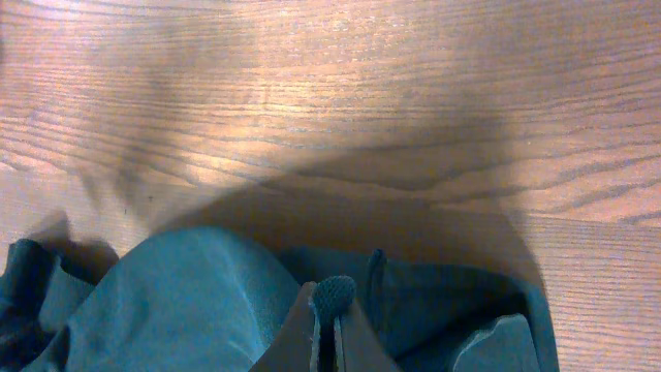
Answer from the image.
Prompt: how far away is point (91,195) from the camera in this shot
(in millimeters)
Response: It's about 397mm away.

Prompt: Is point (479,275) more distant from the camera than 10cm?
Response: yep

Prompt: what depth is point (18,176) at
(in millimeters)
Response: Point (18,176) sits about 430mm away.

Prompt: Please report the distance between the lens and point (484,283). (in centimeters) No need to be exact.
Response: Close to 28cm.

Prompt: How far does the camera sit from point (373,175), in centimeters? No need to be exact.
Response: Roughly 31cm from the viewpoint.

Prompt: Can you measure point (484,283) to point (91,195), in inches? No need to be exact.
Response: Estimated: 17in.

